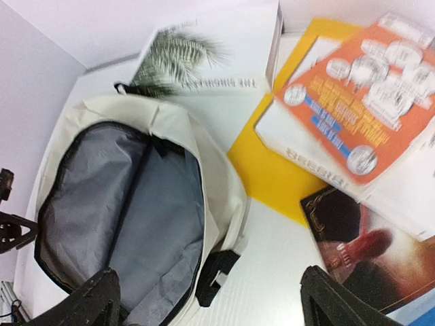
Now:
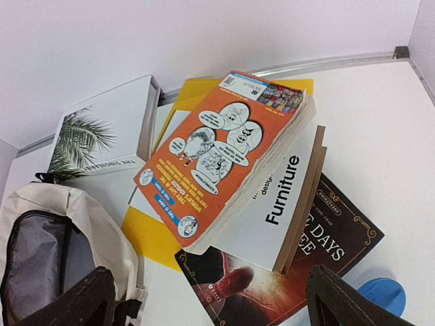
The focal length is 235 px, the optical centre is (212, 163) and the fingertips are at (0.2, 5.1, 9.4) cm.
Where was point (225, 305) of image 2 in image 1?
[354, 272]
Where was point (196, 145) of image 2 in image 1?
[365, 73]
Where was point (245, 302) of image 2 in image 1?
[377, 272]
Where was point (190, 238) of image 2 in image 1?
[365, 175]
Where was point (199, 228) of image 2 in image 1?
[378, 165]
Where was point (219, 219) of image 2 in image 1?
[400, 159]
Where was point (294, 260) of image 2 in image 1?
out of view
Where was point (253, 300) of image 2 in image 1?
[385, 270]
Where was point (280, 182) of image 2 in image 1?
out of view
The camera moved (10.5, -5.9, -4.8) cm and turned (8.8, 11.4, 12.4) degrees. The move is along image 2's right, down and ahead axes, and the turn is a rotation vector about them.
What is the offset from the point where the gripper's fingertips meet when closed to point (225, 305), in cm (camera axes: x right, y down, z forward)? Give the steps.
In image 1: (354, 272)
Lens distortion: too large to triangulate
Estimated depth ~ 23.5 cm
Right of the camera ~ 1.5 cm
Down from the camera ~ 16.3 cm
From the fingertips = (right, down, depth) - fingertips = (1.5, 16.3, 23.5) - (0.2, 5.1, 9.4) = (1.3, 11.2, 14.1) cm
Between the fingers? no
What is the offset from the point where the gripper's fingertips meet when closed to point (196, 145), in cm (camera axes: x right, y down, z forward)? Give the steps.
In image 1: (365, 73)
Lens distortion: too large to triangulate
Estimated depth ~ 26.2 cm
Right of the camera = (x - centre x) * depth / focal length = (196 - 212) * 26.2 / 235 = -1.8 cm
Down from the camera = (y - centre y) * depth / focal length = (145 - 163) * 26.2 / 235 = -2.0 cm
From the fingertips = (right, down, depth) - fingertips = (-1.8, -2.0, 26.2) - (0.2, 5.1, 9.4) = (-2.0, -7.1, 16.8) cm
Between the fingers? no
